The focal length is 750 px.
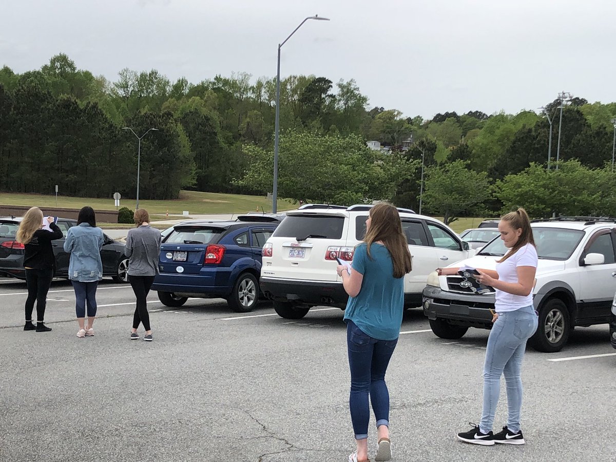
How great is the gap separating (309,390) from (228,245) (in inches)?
257

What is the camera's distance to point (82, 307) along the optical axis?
10305 millimetres

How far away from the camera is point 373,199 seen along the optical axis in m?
44.8

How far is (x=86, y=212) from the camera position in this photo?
10273 mm

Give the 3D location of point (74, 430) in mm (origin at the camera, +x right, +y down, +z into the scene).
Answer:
(-1759, 1504, 5645)

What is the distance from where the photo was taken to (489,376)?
18.2 feet

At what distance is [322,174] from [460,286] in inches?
1182

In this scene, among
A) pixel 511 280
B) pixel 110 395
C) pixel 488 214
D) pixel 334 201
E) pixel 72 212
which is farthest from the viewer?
pixel 488 214

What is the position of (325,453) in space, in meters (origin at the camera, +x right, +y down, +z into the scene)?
(0.12, 1.55, 5.20)

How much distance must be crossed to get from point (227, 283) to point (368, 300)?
27.9ft

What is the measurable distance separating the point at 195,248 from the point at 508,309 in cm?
840

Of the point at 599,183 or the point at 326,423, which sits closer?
the point at 326,423

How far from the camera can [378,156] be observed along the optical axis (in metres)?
48.4

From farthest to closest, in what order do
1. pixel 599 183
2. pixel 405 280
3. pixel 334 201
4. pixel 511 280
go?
pixel 599 183
pixel 334 201
pixel 405 280
pixel 511 280

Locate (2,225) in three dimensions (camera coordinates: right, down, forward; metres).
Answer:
(-6.99, -0.12, 17.14)

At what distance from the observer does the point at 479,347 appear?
10062 millimetres

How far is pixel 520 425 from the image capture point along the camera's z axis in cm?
611

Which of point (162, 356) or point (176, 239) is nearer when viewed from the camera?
point (162, 356)

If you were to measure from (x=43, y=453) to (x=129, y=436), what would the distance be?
2.13 feet

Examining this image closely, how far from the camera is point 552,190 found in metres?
46.7

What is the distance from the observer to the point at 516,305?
18.0ft

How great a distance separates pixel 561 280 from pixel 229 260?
19.2ft

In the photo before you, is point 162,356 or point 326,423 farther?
point 162,356
